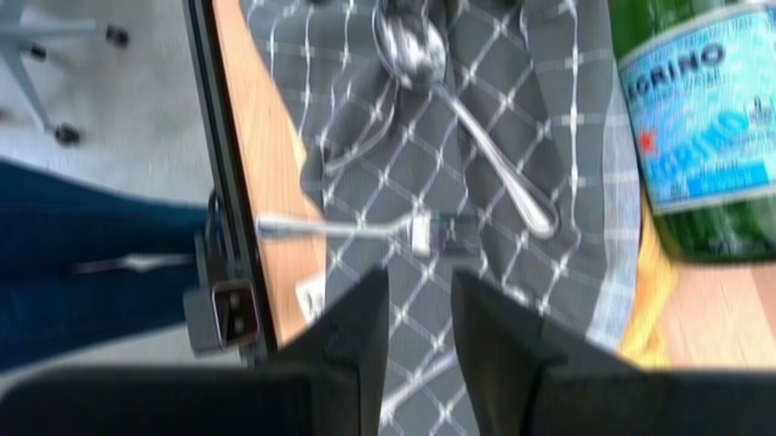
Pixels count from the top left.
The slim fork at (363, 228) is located 17.1 centimetres from the end effector's fingertips.
